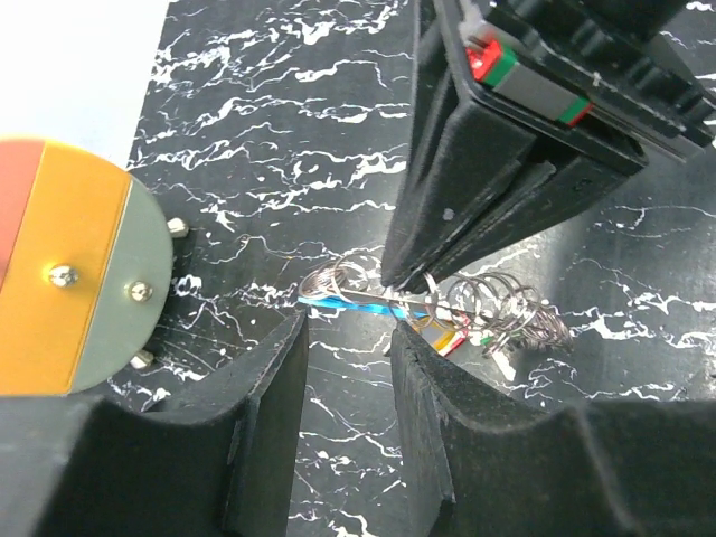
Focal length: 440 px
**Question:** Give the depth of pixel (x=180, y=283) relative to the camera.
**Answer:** About 0.504 m.

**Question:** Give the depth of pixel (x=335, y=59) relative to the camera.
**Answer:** About 0.458 m.

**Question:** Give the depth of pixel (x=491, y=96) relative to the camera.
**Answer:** About 0.100 m.

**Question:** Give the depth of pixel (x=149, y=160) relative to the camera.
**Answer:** About 0.580 m.

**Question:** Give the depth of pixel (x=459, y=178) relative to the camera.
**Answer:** About 0.121 m.

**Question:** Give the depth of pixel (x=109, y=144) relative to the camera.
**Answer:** About 0.598 m.

